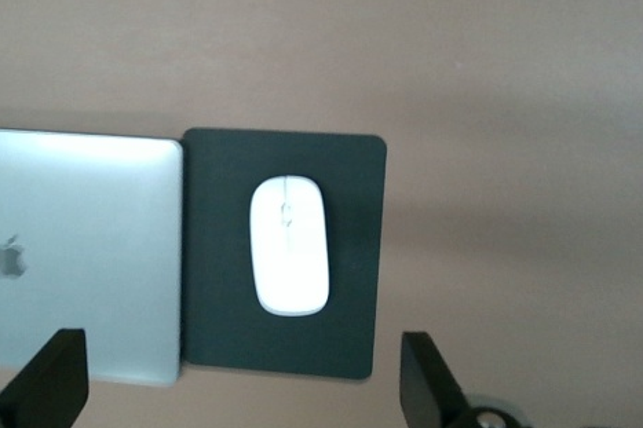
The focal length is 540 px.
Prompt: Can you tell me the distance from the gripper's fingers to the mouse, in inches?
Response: 9.8 inches

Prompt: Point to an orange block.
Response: Not found

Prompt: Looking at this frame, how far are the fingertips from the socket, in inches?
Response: Socket not found

